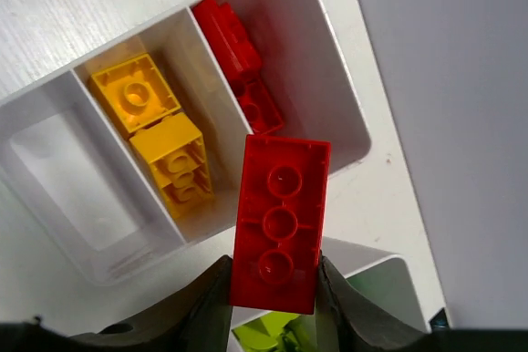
Can I get the width of the red lego at [282, 204]?
1) 1.8 cm
2) 5.4 cm
3) 3.1 cm
4) 9.3 cm
3)
Actual length of the red lego at [282, 204], please.
1) 11.2 cm
2) 6.3 cm
3) 3.5 cm
2)
what is distance of the red lego at [282, 204] to the camera
1) 6.5 cm
2) 3.1 cm
3) 27.5 cm
4) 13.3 cm
4)
